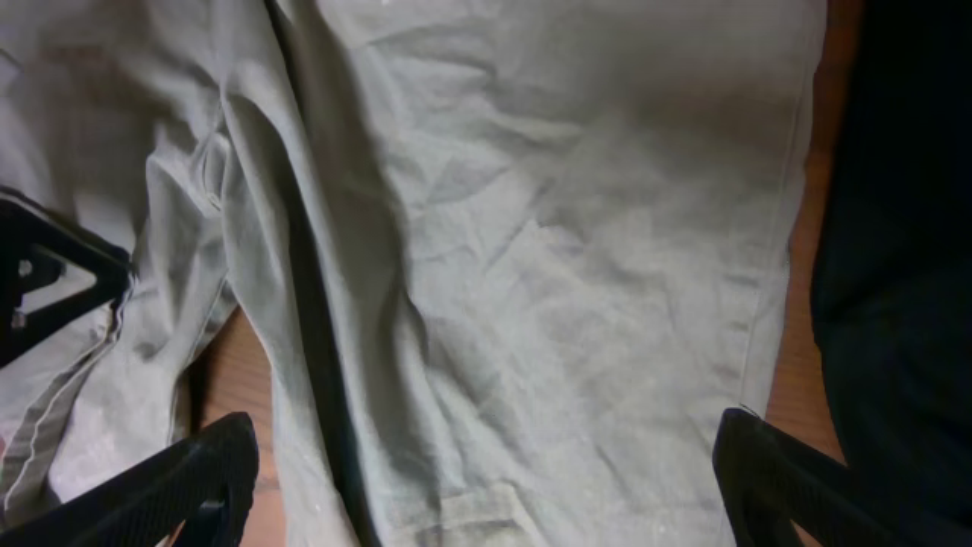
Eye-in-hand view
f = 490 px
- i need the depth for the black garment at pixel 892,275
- 194 mm
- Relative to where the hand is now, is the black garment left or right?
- Right
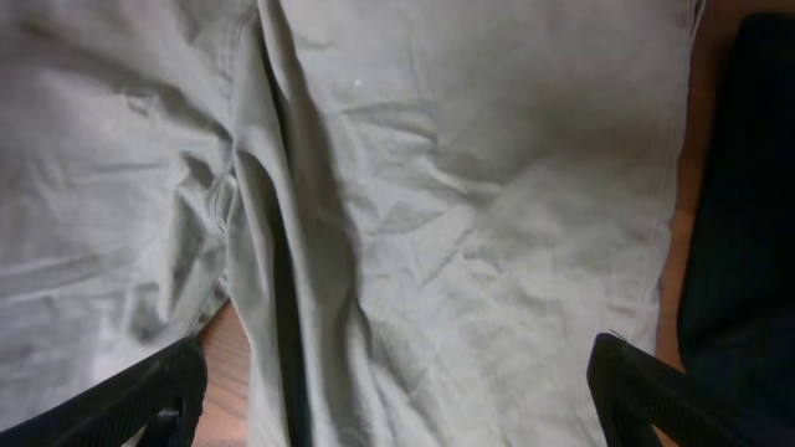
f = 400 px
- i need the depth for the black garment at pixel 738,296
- 202 mm
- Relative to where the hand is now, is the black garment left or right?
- Right
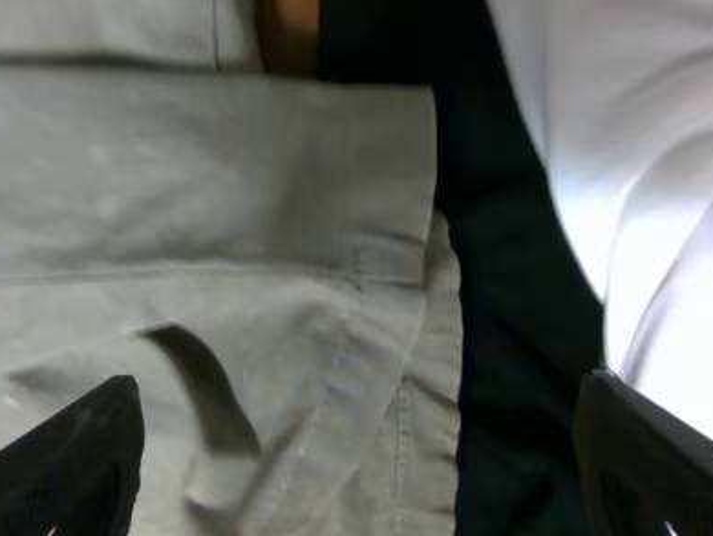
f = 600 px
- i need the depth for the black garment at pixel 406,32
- 168 mm
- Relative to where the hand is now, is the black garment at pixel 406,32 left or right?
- Right
